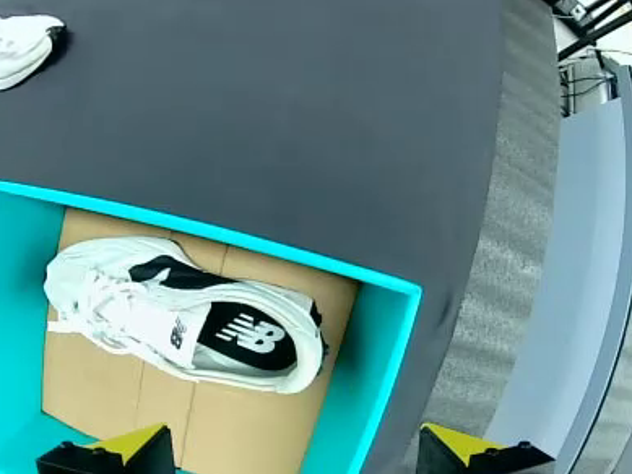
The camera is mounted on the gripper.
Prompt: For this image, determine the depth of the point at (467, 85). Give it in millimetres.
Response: Around 407 millimetres.

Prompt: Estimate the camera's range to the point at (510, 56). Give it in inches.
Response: Around 16.8 inches.

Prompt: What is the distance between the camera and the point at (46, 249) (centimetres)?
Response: Around 30.2 centimetres.

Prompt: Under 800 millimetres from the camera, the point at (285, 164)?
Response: Yes.

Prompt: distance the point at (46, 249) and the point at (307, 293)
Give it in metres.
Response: Around 0.306 metres.

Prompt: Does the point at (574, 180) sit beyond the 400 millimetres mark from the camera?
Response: Yes.

